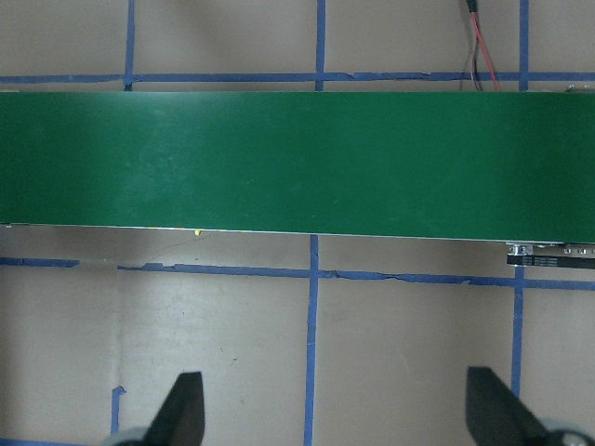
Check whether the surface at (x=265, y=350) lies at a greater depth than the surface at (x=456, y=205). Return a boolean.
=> True
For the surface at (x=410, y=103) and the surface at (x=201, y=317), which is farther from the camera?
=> surface at (x=201, y=317)
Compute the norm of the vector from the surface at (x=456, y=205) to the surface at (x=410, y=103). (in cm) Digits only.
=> 11.5
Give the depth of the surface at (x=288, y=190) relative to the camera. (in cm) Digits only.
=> 45.8
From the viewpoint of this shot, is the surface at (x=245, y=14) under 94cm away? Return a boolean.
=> True
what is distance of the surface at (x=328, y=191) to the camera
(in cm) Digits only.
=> 45.4
